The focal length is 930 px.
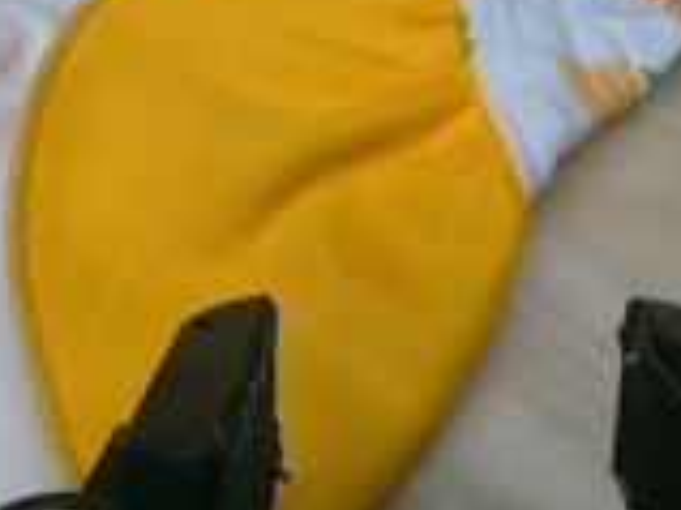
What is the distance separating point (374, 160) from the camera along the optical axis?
146mm

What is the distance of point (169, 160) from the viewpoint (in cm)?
14.5

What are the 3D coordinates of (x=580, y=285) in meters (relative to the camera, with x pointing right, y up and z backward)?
(0.038, -0.005, -0.144)

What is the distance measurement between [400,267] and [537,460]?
0.111ft

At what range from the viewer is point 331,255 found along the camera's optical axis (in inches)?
5.43

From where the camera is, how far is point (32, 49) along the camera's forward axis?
0.16m

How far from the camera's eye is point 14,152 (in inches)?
5.70

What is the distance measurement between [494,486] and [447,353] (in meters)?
0.02

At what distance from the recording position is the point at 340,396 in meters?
0.13

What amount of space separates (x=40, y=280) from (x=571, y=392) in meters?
0.08

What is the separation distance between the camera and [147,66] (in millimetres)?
154

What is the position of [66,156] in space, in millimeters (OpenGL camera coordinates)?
(-42, 15, -144)

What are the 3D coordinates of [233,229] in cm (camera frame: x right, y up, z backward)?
(-1.6, 0.4, -14.0)

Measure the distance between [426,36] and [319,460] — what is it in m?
0.07

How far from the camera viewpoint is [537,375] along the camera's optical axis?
13.6 cm

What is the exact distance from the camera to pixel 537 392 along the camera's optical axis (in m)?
0.13
